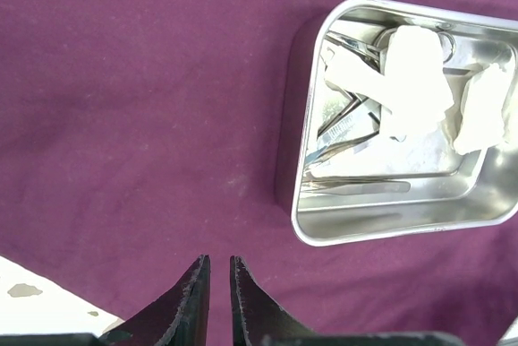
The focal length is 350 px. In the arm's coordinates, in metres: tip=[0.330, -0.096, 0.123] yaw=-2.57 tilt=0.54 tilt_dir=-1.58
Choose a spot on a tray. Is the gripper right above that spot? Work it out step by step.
Tray: pixel (410, 185)
Going straight down, the gripper lands at: (177, 179)
Error right in the image ≈ 0.213 m
Error up in the image ≈ -0.028 m
Image right, in the arm's axes = (cos(yaw), sin(yaw)) = (cos(-2.57), sin(-2.57)) = (-0.841, -0.541)
Image up, in the arm's axes = (-sin(yaw), cos(yaw)) = (0.541, -0.841)
Move = error right × image right + error up × image up = 0.213 × (-0.841, -0.541) + (-0.028) × (0.541, -0.841) = (-0.194, -0.092) m
Target = tip + move = (0.330, -0.096) + (-0.194, -0.092) = (0.136, -0.188) m
Distance to move = √((-0.194)² + (-0.092)²) = 0.215 m
Lined up (within 0.02 m)? 0.215 ≥ 0.02, so no
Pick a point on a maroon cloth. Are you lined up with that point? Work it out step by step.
Maroon cloth: pixel (115, 109)
Going straight down, the gripper lands at: (177, 179)
Error right in the image ≈ -0.036 m
Error up in the image ≈ 0.049 m
Image right, in the arm's axes = (cos(yaw), sin(yaw)) = (cos(-2.57), sin(-2.57)) = (-0.841, -0.541)
Image up, in the arm's axes = (-sin(yaw), cos(yaw)) = (0.541, -0.841)
Move = error right × image right + error up × image up = -0.036 × (-0.841, -0.541) + 0.049 × (0.541, -0.841) = (0.057, -0.022) m
Target = tip + move = (0.330, -0.096) + (0.057, -0.022) = (0.387, -0.118) m
Distance to move = √(0.057² + (-0.022)²) = 0.061 m
Lined up (within 0.02 m)? 0.061 ≥ 0.02, so no
